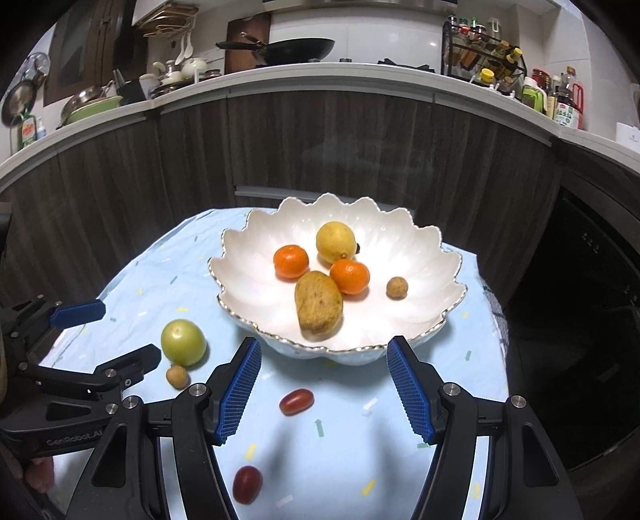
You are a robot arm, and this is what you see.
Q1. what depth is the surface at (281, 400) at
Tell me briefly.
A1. 0.19 metres, roughly.

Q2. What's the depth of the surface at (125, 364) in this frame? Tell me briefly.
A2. Depth: 0.10 metres.

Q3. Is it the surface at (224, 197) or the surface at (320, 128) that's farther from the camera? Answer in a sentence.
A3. It's the surface at (224, 197).

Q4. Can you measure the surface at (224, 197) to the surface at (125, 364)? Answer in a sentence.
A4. My estimate is 0.81 metres.

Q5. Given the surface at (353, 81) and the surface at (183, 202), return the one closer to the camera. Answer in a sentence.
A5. I'd say the surface at (353, 81).

